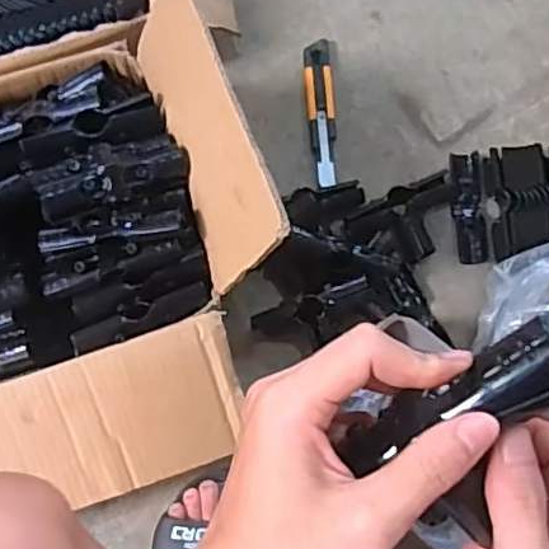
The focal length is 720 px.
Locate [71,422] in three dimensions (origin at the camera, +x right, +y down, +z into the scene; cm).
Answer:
(-18.5, 13.5, 65.1)

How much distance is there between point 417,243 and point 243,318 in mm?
209

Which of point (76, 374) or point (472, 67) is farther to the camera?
point (472, 67)

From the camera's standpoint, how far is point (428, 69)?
892 millimetres

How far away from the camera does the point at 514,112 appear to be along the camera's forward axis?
87.2 centimetres

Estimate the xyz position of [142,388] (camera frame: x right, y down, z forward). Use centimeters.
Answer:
(-12.1, 10.4, 65.8)

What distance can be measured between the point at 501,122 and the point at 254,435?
684 mm

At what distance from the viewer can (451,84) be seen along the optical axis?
88.5cm

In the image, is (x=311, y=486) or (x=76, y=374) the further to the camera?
(x=76, y=374)

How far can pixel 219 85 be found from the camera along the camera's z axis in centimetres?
59.9

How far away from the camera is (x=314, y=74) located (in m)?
0.87

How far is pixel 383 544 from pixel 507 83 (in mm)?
742

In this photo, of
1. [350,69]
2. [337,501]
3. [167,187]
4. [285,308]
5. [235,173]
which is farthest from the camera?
[350,69]

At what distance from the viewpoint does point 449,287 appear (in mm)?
814

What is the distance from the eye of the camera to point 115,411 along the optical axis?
65.4cm

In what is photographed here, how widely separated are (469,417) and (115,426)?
17.38 inches

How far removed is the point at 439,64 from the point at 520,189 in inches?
7.48

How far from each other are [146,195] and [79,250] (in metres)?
0.08

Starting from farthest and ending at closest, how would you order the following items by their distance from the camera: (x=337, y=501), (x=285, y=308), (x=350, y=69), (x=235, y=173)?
(x=350, y=69) > (x=285, y=308) > (x=235, y=173) > (x=337, y=501)

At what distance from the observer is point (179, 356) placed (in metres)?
0.66

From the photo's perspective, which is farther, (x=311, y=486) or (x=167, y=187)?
(x=167, y=187)

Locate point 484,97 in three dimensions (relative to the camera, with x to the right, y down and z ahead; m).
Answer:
(0.250, -0.210, 0.881)

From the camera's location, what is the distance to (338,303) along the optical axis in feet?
2.46
